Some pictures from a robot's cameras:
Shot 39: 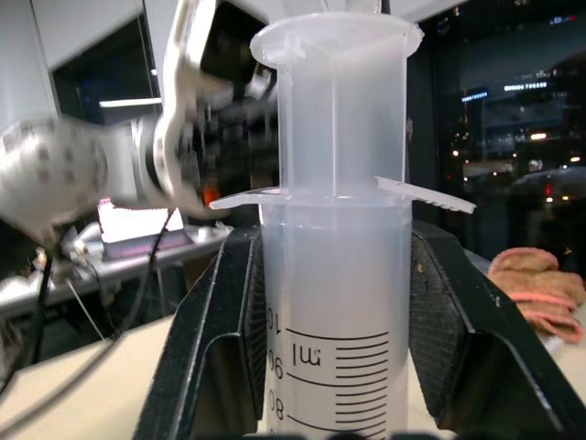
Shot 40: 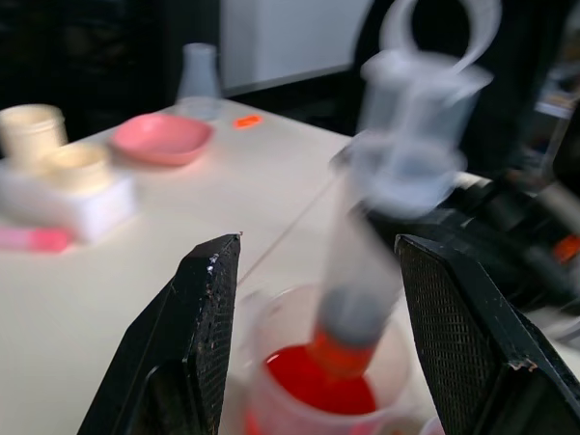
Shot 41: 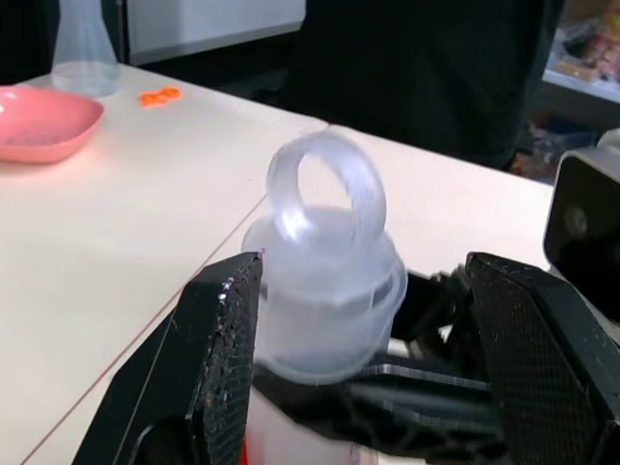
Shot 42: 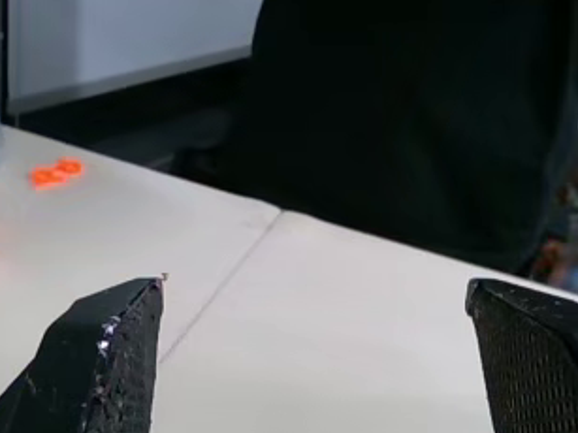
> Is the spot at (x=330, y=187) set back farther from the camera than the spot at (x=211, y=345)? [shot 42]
yes
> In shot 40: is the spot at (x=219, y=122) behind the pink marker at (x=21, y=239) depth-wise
yes
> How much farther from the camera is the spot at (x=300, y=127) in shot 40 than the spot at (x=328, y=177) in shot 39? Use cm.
68.9 cm
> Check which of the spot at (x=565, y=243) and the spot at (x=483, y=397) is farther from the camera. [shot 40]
the spot at (x=565, y=243)
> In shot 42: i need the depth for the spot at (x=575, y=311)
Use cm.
8.6 cm
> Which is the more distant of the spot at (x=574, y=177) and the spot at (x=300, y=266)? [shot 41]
the spot at (x=574, y=177)
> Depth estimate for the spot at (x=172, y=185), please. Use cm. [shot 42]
79.1 cm
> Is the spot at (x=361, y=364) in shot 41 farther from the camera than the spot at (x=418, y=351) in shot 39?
yes
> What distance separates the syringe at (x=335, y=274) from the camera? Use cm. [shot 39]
7.5 cm
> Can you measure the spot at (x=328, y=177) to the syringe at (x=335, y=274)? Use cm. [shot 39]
2.0 cm
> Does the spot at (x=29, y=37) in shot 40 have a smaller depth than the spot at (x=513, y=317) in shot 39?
no
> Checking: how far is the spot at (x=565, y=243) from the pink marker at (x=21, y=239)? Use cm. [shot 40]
45.8 cm
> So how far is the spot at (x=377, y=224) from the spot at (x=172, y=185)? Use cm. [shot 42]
22.7 cm
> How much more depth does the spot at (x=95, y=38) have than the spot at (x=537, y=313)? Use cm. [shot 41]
55.6 cm
